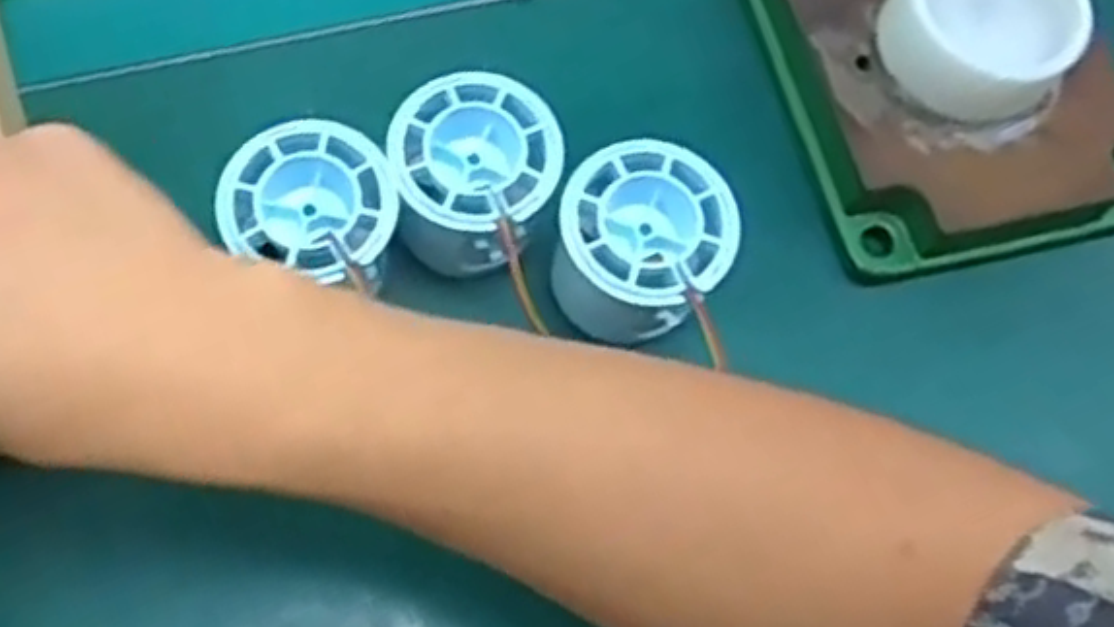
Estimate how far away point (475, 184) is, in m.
0.395
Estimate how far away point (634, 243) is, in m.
0.389
